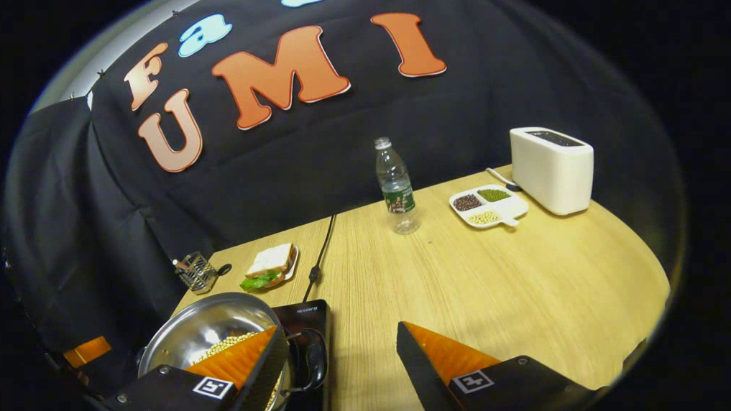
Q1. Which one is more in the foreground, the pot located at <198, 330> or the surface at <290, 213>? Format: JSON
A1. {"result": "pot located at <198, 330>"}

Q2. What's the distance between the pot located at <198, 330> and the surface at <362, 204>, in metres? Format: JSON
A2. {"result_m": 0.596}

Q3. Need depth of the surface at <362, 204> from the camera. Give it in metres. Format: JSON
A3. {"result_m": 0.730}

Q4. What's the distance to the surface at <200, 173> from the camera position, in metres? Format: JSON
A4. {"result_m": 0.612}

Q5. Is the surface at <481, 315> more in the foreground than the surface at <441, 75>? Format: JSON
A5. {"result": true}

